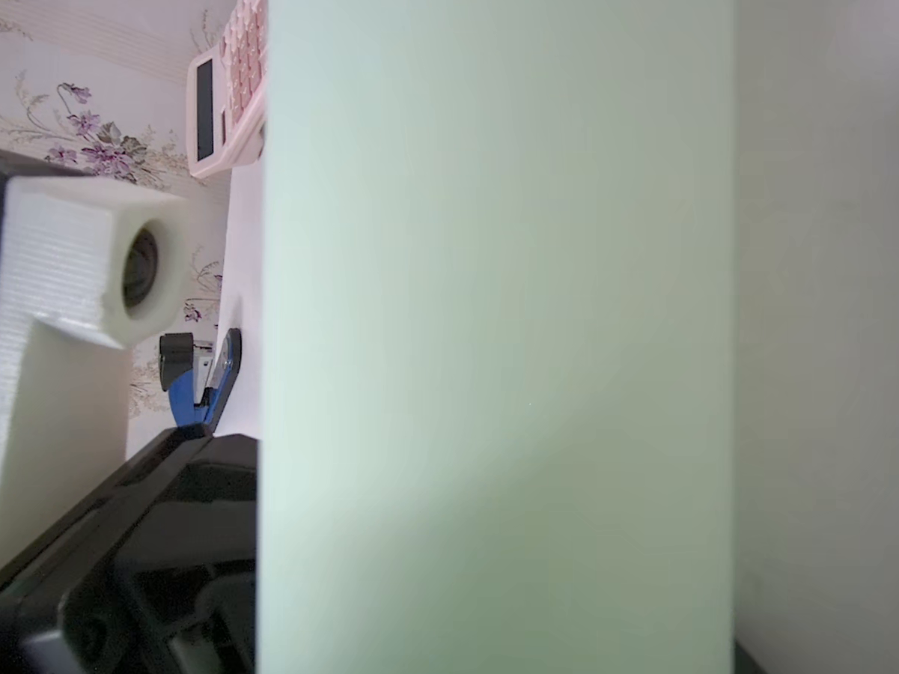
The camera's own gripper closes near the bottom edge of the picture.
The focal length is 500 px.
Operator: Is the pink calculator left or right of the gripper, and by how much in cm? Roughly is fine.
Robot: 21 centimetres to the left
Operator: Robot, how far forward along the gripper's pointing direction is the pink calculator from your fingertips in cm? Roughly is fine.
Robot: roughly 36 centimetres
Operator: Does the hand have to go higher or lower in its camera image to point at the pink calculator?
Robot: up
